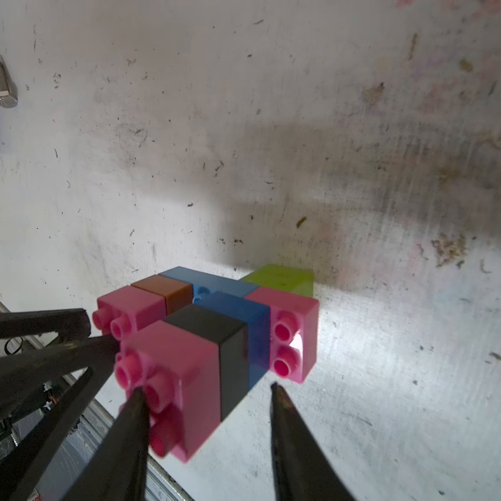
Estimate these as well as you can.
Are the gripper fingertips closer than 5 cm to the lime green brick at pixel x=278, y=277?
No.

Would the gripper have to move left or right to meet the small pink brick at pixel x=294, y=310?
Relative to my fingers, the small pink brick at pixel x=294, y=310 is on my right.

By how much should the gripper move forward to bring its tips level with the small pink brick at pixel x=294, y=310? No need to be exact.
The forward distance from the fingertips along the tool axis to the small pink brick at pixel x=294, y=310 is 0.04 m.

